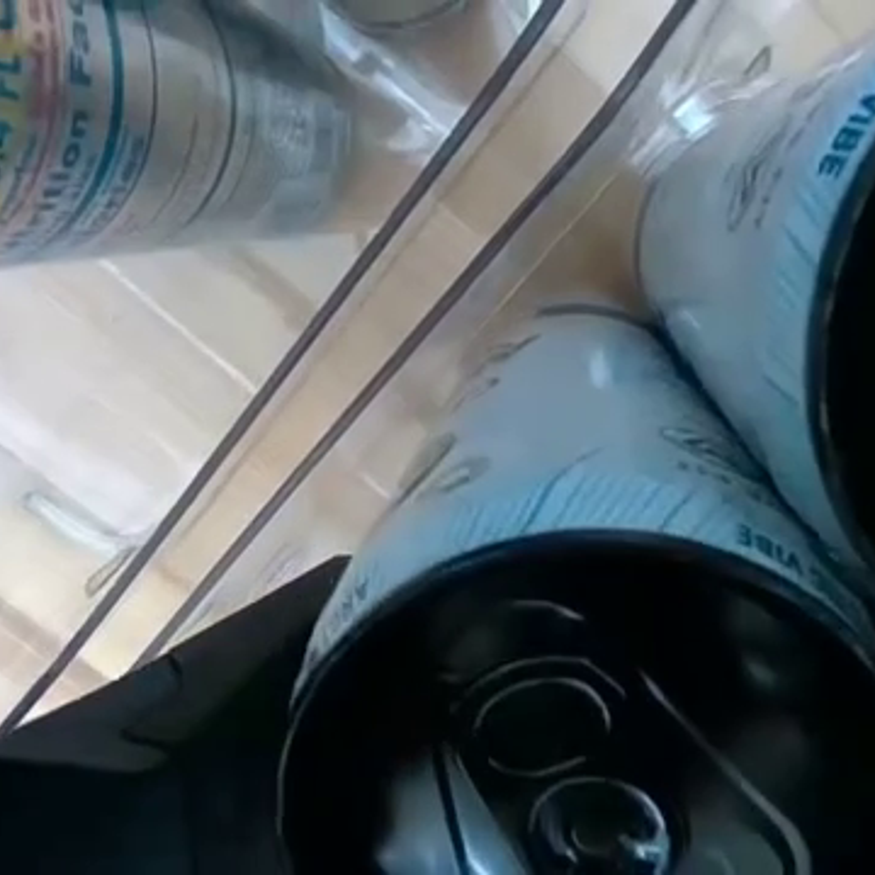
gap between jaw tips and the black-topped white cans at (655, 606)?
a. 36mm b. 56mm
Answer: a
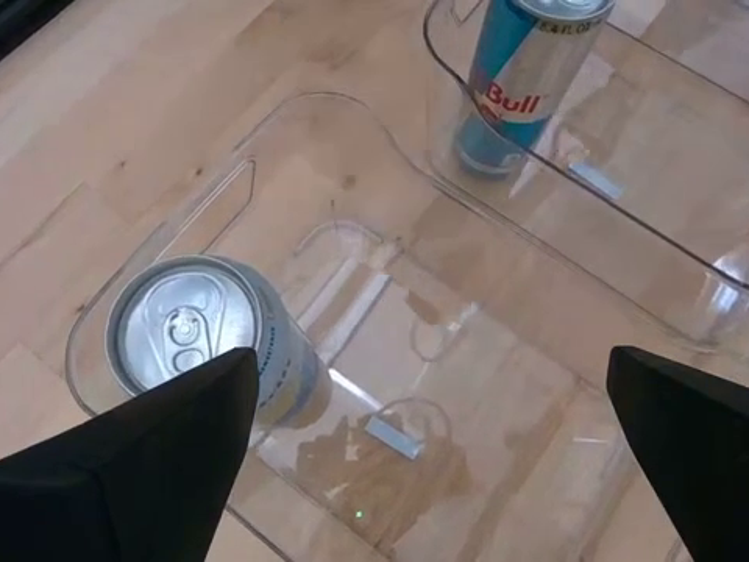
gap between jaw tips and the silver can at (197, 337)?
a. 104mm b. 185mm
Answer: a
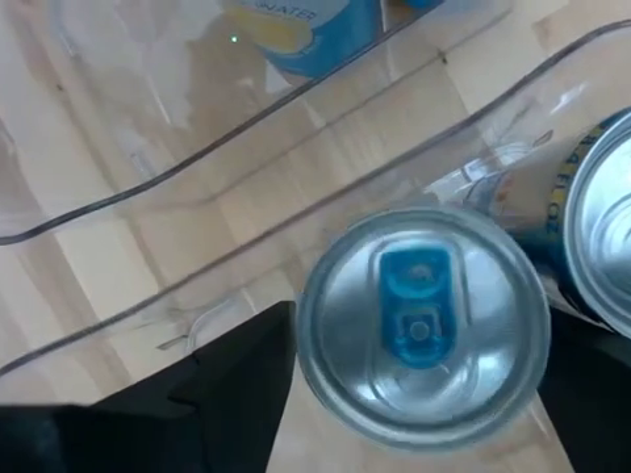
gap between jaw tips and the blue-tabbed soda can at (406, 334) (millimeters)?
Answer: 24mm
